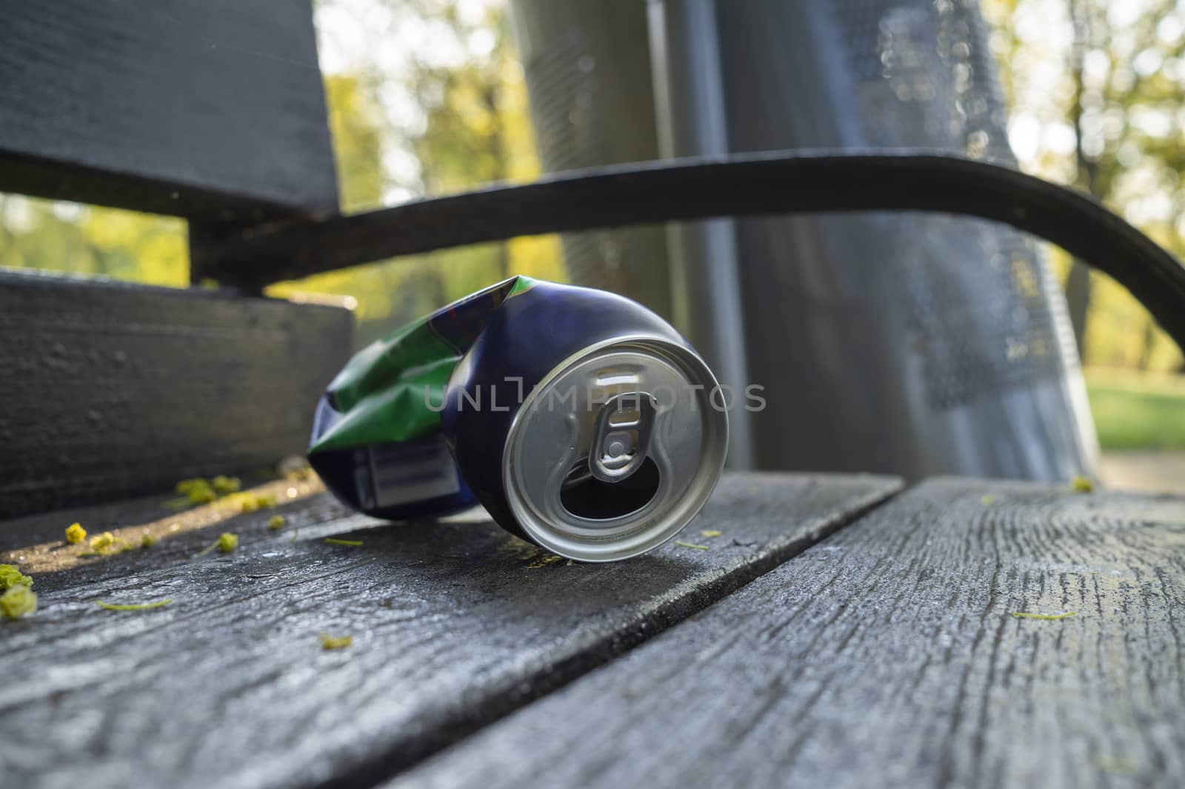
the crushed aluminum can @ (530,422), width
about 57 millimeters

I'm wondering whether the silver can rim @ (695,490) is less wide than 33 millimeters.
no

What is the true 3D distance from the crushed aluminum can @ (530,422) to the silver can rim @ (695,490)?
about 47 millimeters

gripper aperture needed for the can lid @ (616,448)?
about 55 millimeters

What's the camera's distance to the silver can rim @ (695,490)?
about 256 millimeters

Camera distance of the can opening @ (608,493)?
about 245 millimeters

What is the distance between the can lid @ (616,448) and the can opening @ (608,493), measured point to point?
about 11 millimeters

